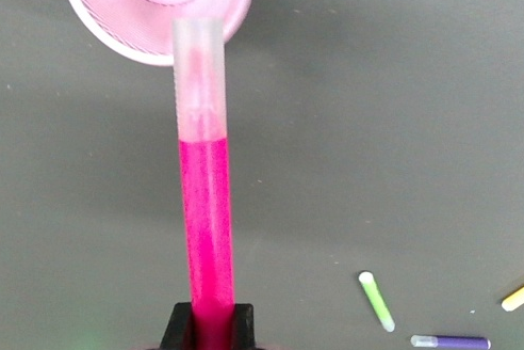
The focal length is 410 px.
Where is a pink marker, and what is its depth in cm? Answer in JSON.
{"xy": [198, 37], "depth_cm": 11.2}
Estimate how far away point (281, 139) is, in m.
0.371
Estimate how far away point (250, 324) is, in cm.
14.5
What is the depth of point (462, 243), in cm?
48.6
